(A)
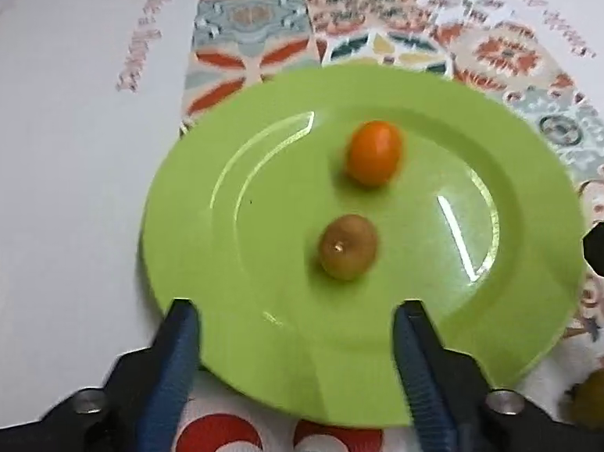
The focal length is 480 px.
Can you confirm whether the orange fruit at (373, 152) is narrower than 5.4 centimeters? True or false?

true

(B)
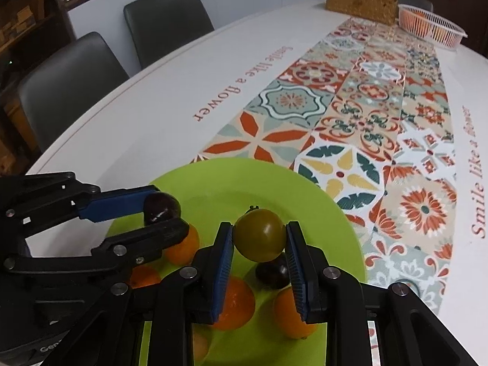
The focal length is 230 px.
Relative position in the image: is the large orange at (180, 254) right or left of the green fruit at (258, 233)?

left

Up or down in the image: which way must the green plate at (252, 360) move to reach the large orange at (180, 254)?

up

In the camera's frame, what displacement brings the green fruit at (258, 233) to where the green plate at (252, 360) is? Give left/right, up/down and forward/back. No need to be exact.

left: 0 centimeters, then down: 10 centimeters, then forward: 1 centimeter

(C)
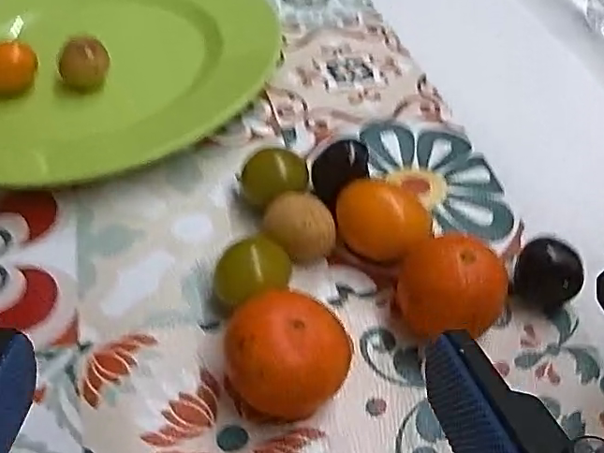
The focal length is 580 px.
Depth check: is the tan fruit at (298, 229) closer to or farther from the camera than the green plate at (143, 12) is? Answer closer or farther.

closer

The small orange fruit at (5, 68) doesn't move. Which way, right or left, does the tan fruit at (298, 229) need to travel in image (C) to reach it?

left

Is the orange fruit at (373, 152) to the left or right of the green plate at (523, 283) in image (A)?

left

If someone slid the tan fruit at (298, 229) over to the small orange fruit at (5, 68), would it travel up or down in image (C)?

up

